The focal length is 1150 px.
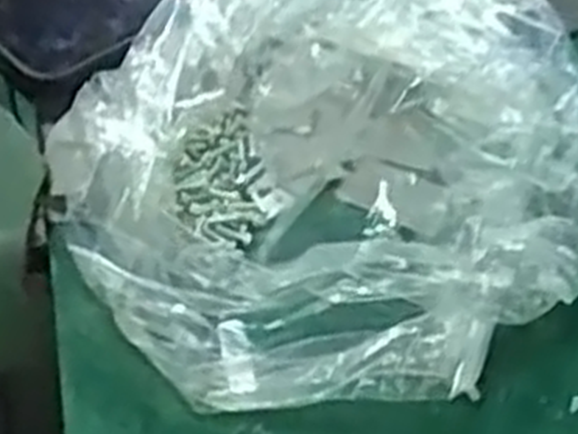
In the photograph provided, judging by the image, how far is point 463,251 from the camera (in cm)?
33.2

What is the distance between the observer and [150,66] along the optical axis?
0.367 m

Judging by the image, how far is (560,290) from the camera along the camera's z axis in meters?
0.347

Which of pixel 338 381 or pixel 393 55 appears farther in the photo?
pixel 393 55

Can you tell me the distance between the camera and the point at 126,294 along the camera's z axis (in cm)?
32.3

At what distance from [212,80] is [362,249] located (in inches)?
3.18

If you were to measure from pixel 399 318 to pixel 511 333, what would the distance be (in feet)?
0.132

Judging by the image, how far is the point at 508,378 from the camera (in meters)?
0.334

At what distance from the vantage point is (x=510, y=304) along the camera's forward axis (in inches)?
13.10

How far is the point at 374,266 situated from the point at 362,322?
0.054ft

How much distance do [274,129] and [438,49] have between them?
0.057m

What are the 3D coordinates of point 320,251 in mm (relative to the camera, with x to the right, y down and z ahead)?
(9, 10, 325)

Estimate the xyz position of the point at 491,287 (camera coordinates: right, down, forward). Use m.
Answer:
(0.058, 0.020, 0.330)

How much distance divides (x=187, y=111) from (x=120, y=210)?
0.043 metres

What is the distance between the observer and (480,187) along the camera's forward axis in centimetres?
34.9

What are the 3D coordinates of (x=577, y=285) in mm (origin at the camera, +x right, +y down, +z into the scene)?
(87, 21, 351)

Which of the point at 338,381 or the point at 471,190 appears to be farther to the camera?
the point at 471,190

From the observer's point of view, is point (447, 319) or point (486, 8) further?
point (486, 8)

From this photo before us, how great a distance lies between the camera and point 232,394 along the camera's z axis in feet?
1.036

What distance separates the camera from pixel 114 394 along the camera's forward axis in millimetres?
318

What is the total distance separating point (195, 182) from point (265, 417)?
0.269 feet
